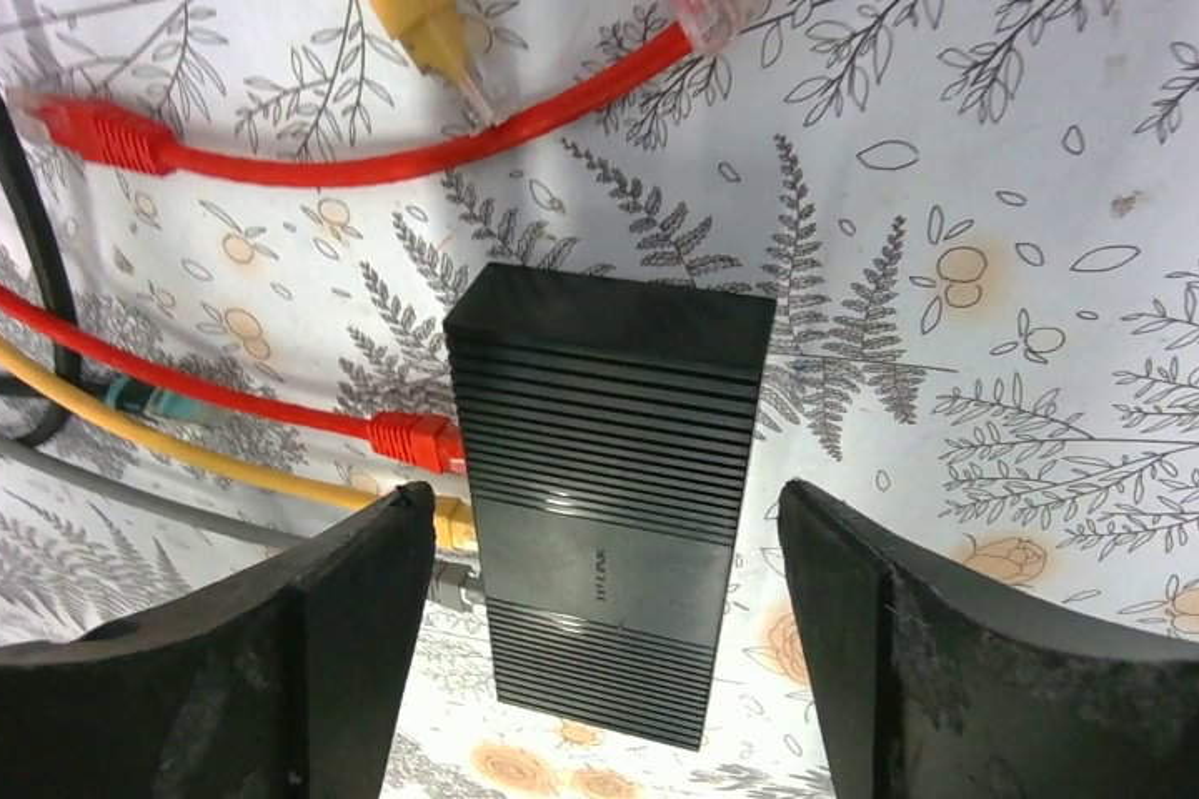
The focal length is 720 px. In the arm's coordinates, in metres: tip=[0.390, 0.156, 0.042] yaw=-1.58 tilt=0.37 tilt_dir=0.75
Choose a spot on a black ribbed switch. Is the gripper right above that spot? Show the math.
Black ribbed switch: pixel (605, 367)
Where the gripper would land: (617, 467)
Offset right in the picture ≈ -0.002 m
Offset up in the picture ≈ 0.026 m
Picture right, in the arm's axes = (cos(yaw), sin(yaw)) = (cos(-1.58), sin(-1.58)) = (-0.009, -1.000)
Picture up, in the arm's axes = (-sin(yaw), cos(yaw)) = (1.000, -0.009)
Move = offset right × picture right + offset up × picture up = -0.002 × (-0.009, -1.000) + 0.026 × (1.000, -0.009) = (0.026, 0.002) m
Target = tip + move = (0.390, 0.156) + (0.026, 0.002) = (0.416, 0.158) m
Length of the move = √(0.026² + 0.002²) = 0.026 m
Lined up (within 0.02 m)? 0.026 ≥ 0.02, so no
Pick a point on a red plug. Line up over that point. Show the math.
Red plug: pixel (119, 140)
Where the gripper would land: (617, 467)
Offset right in the picture ≈ -0.122 m
Offset up in the picture ≈ 0.059 m
Picture right, in the arm's axes = (cos(yaw), sin(yaw)) = (cos(-1.58), sin(-1.58)) = (-0.009, -1.000)
Picture up, in the arm's axes = (-sin(yaw), cos(yaw)) = (1.000, -0.009)
Move = offset right × picture right + offset up × picture up = -0.122 × (-0.009, -1.000) + 0.059 × (1.000, -0.009) = (0.060, 0.121) m
Target = tip + move = (0.390, 0.156) + (0.060, 0.121) = (0.450, 0.277) m
Length of the move = √(0.060² + 0.121²) = 0.135 m
Already lined up (within 0.02 m)? 0.135 ≥ 0.02, so no
